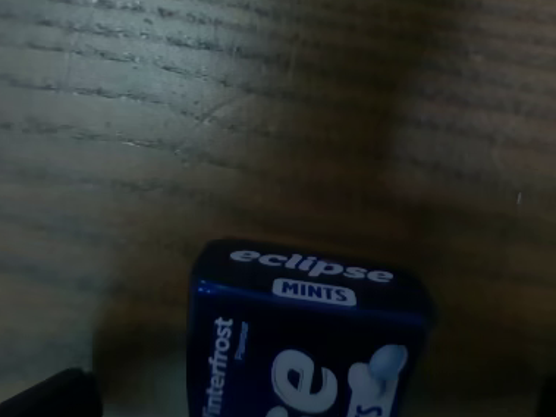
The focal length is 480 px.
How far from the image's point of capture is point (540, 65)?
0.083 meters

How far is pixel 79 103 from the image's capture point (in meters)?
0.090

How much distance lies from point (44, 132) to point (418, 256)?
73 millimetres

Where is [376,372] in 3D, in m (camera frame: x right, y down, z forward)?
(0.016, 0.026, 0.074)

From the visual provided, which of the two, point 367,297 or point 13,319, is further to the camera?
point 13,319

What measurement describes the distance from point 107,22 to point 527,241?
87mm

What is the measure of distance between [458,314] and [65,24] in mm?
91

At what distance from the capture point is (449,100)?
85 millimetres

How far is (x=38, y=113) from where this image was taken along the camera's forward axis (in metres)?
0.091

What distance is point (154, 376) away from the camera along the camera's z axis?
4.02 inches

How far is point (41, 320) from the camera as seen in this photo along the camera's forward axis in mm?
100

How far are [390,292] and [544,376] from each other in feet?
0.158

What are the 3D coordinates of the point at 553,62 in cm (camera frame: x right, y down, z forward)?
(4.9, -2.6, 8.2)

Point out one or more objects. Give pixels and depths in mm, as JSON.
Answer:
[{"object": "dark blue mint box", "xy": [297, 383], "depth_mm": 76}]

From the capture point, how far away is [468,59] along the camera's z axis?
0.083 metres

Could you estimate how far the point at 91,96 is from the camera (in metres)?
0.089
